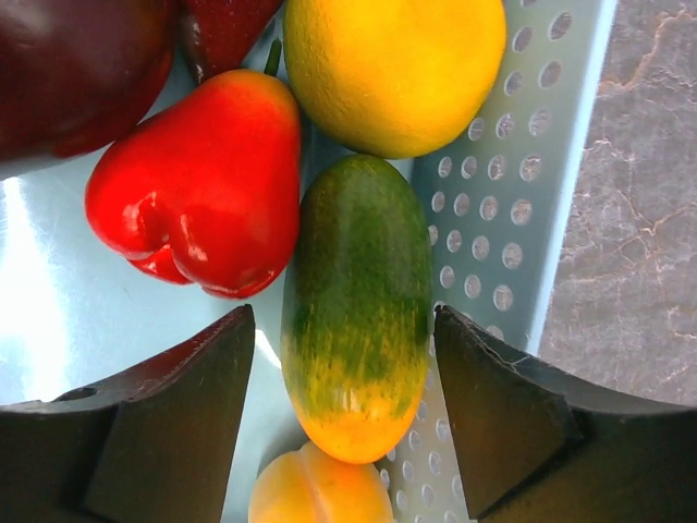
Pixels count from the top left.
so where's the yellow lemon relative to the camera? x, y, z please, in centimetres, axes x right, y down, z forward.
(1.3, -5.8, 12.4)
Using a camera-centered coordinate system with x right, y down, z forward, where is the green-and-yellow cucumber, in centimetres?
(0.4, 1.0, 13.5)
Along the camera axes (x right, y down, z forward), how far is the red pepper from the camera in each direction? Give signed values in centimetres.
(-3.9, -2.1, 11.7)
